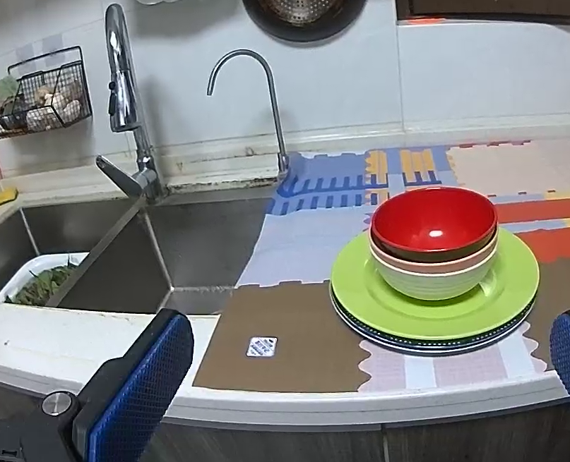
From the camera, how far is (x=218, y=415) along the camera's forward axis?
359 mm

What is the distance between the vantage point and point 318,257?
1.711 feet

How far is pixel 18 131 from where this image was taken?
788 mm

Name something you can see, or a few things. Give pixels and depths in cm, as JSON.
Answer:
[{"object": "steel sink", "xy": [95, 253], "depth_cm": 66.0}, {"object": "lime green plate", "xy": [370, 292], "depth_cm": 41.3}, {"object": "pale green bowl", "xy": [434, 279], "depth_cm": 35.0}, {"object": "red bowl", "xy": [435, 219], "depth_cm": 41.6}]

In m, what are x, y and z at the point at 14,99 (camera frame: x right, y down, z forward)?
(-0.623, -0.265, 0.805)

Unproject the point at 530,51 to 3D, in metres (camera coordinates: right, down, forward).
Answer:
(0.433, -0.323, 0.638)

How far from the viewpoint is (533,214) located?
19.99 inches

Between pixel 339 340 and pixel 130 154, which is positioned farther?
pixel 130 154

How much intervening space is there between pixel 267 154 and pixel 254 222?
140 mm

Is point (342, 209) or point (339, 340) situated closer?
point (339, 340)

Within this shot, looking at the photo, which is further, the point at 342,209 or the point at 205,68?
the point at 205,68

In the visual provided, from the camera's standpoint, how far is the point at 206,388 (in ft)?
1.197

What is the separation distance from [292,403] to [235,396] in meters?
0.049

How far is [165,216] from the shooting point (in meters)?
0.792

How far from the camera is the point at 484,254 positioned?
34.4cm

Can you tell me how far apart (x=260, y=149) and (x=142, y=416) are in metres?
0.756

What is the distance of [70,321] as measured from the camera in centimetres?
48.0

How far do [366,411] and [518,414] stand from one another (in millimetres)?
139
